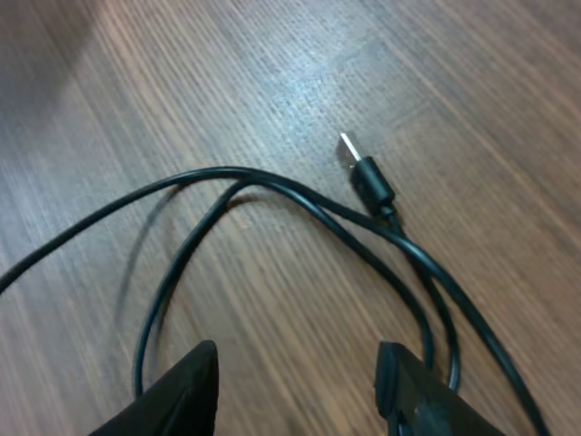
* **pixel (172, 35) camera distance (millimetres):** 177
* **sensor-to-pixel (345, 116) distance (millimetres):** 149
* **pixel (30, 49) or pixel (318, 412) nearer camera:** pixel (318, 412)
